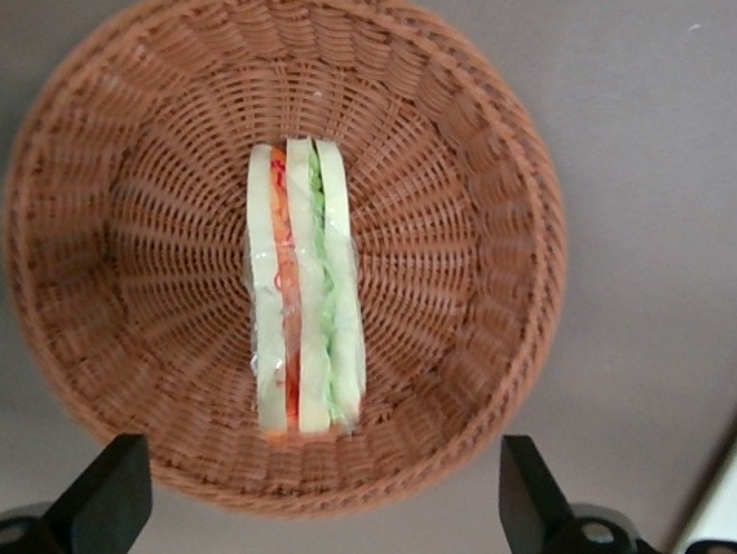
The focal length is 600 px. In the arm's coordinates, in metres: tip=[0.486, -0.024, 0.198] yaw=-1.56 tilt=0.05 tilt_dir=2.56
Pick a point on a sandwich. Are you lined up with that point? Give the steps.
Sandwich: at (306, 289)
Where the gripper would land: (356, 300)
Error right in the picture ≈ -0.025 m
Error up in the picture ≈ 0.008 m
Picture right, in the arm's axes = (cos(yaw), sin(yaw)) = (cos(-1.56), sin(-1.56)) = (0.011, -1.000)
Picture up, in the arm's axes = (-sin(yaw), cos(yaw)) = (1.000, 0.011)
Move = error right × picture right + error up × picture up = -0.025 × (0.011, -1.000) + 0.008 × (1.000, 0.011) = (0.008, 0.025) m
New position = tip + move = (0.486, -0.024) + (0.008, 0.025) = (0.494, 0.001) m
Length of the move = √(0.008² + 0.025²) = 0.026 m
Lined up (within 0.02 m)? 0.026 ≥ 0.02, so no
